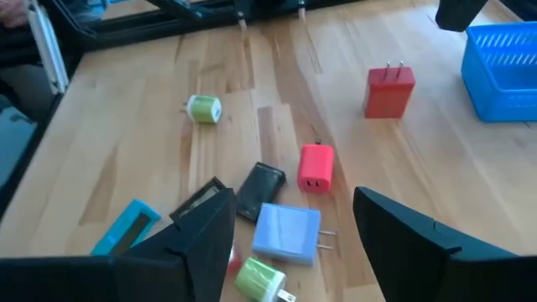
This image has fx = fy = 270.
- the green plug broader than 2 centimeters
- yes
- What's the spatial distance between the green plug at pixel (205, 108) and the lavender plug block at pixel (287, 230)? Round it.
- ~19 centimeters
- Give the depth of the lavender plug block relative to the camera. Round it.
- ~25 centimeters
- From the camera, how far is the green plug? Round it.
- ~35 centimeters
